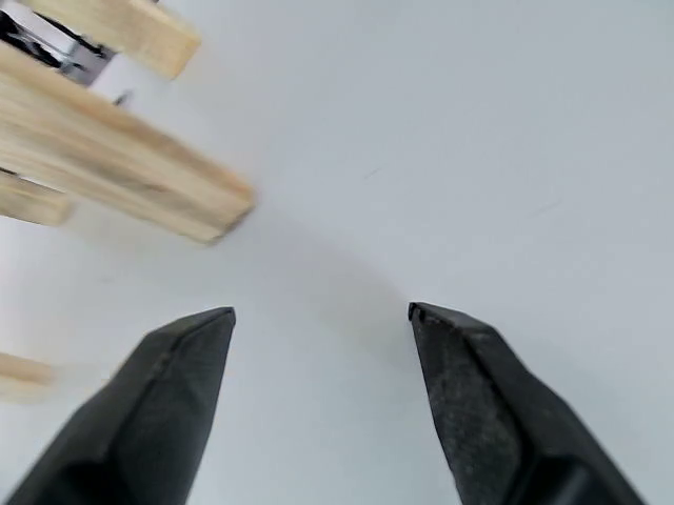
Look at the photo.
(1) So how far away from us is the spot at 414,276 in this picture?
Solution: I'd estimate 10.7 centimetres.
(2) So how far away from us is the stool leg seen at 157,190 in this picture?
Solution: I'd estimate 14.8 centimetres.
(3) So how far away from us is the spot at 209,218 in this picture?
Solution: I'd estimate 15.9 centimetres.
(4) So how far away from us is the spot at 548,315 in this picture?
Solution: I'd estimate 8.8 centimetres.
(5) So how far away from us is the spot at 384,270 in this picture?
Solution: I'd estimate 11.2 centimetres.
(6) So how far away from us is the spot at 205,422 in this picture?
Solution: I'd estimate 8.1 centimetres.
